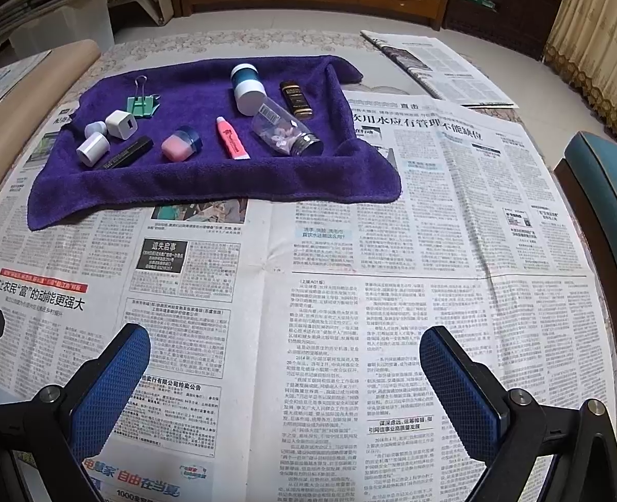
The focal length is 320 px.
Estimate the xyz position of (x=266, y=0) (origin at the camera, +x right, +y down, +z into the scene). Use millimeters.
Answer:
(-239, -1598, 1555)

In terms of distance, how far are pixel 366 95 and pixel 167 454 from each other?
447 millimetres

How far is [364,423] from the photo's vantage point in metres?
0.20

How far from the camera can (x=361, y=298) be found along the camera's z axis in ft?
0.80

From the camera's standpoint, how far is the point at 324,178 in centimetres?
27.2

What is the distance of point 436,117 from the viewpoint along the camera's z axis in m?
0.36

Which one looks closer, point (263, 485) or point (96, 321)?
point (263, 485)

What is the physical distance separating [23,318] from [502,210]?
49.7cm

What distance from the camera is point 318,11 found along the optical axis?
1.65 m

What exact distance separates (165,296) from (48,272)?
13.4cm

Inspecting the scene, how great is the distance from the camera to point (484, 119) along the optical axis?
0.39 metres

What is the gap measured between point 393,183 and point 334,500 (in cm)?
27.3

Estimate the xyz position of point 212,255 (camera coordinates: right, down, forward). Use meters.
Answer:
(-0.078, 0.004, 0.252)

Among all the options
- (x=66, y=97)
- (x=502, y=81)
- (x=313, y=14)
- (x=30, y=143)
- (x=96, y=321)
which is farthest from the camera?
(x=313, y=14)

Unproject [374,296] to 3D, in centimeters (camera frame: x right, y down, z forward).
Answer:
(5.2, 3.6, 24.4)

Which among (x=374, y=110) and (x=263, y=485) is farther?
(x=374, y=110)

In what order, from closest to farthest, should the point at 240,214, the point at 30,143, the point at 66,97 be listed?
the point at 240,214
the point at 30,143
the point at 66,97

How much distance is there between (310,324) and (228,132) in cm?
21.1

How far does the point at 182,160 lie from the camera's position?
29.3cm

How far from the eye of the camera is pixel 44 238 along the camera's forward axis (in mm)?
244

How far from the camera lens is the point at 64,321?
0.21 meters

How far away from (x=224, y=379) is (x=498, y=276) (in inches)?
9.77
